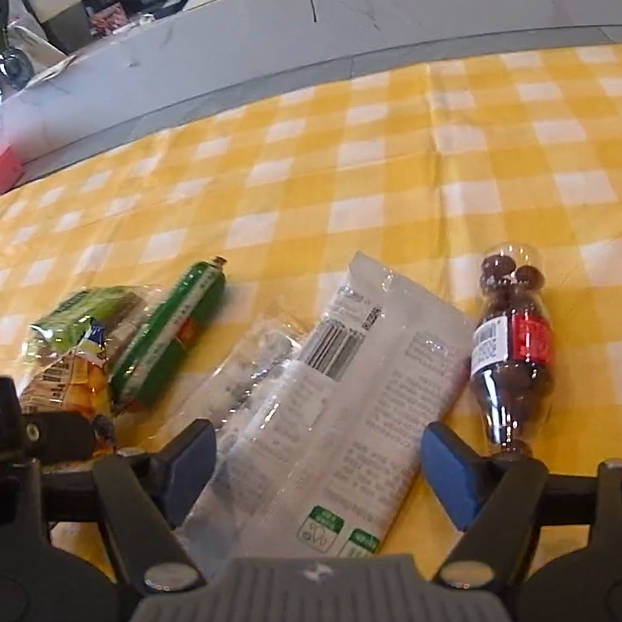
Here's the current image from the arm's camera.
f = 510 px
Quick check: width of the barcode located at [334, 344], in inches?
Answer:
About 0.7 in
